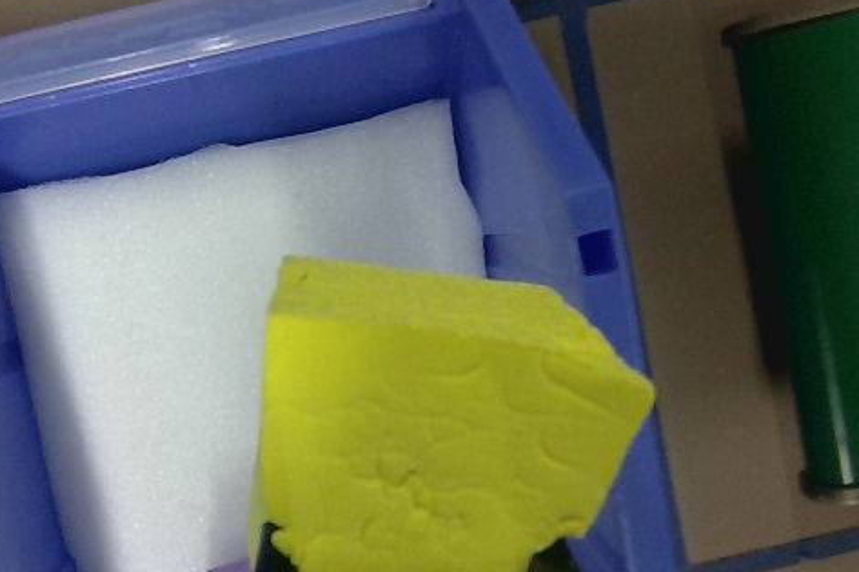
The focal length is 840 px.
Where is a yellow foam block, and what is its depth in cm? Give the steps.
Location: (431, 482)
Endpoints: (258, 469), (605, 497)
Size in pixels = sqrt((605 - 258)**2 + (497 - 469)**2) = 348 px
Physical size ~ 5.6 cm
Depth = focal length * physical size / size in pixels = 840 * 5.6 / 348 = 13.5 cm
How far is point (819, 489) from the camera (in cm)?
28.2
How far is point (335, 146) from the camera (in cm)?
30.6
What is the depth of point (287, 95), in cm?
28.9
